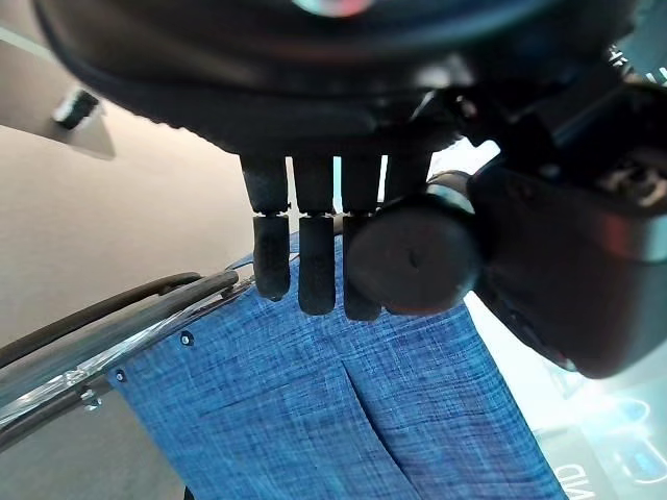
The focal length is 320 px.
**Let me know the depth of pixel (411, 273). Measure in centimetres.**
~6.9 cm

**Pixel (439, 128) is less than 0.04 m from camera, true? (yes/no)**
no

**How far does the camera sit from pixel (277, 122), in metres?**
~0.063 m

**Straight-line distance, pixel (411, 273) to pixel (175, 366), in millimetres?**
~350 mm

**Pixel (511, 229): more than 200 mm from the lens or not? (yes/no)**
no

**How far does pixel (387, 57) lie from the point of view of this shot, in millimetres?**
~50 mm

